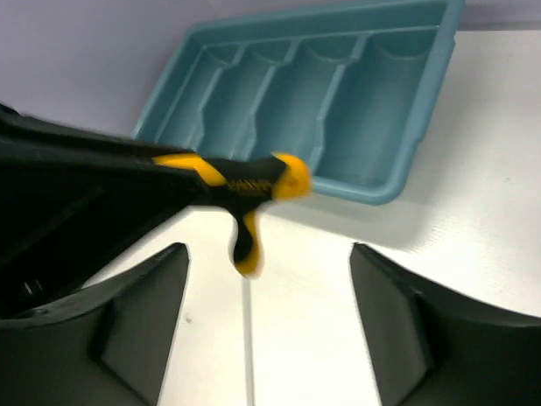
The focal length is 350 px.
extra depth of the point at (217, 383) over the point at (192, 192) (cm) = 33.7
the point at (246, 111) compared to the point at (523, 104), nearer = point at (523, 104)
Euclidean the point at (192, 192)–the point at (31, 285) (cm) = 6.7
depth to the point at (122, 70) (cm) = 66.1
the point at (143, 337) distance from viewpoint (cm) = 9.9
